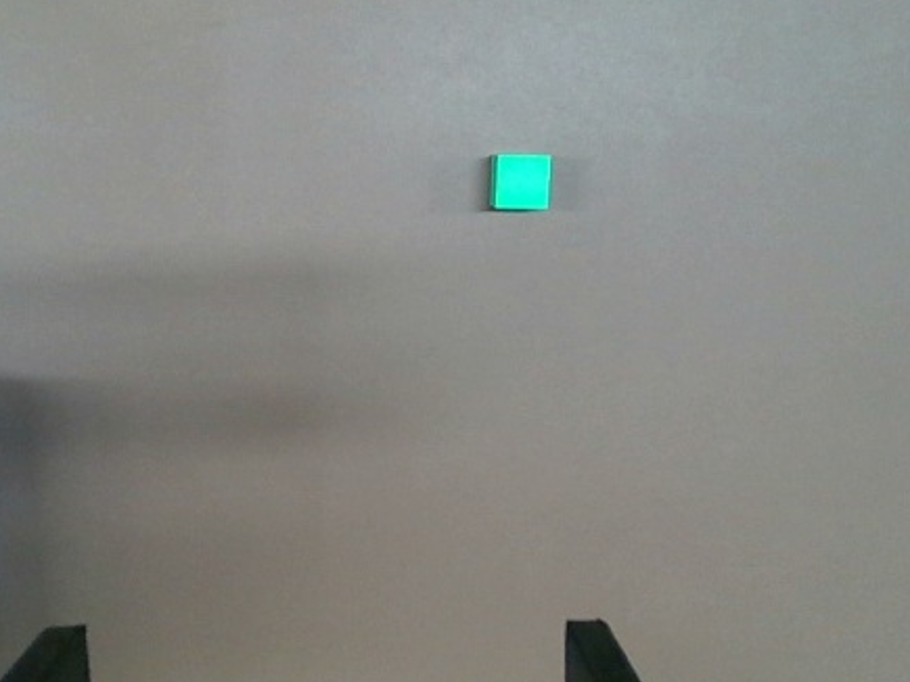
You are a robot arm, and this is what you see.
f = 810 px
The green cube, left or right of the fingertips, and how much (inches)?
Answer:
right 4
How far should I advance the hand so its fingertips are level with the green cube (inches)? Leave out the unit.
Answer:
16
need the TCP aimed at the green cube, camera frame up or down?
Answer:
up
